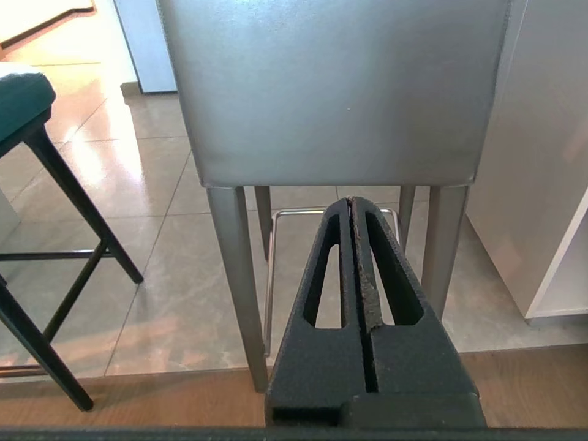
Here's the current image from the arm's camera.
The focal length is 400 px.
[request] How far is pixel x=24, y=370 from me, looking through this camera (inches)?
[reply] ~31.8 inches
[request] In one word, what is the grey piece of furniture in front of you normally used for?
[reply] Sitting
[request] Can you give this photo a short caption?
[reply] Gripper facing seats on a tiled floor
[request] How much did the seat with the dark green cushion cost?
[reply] I can't tell its price from a photo.
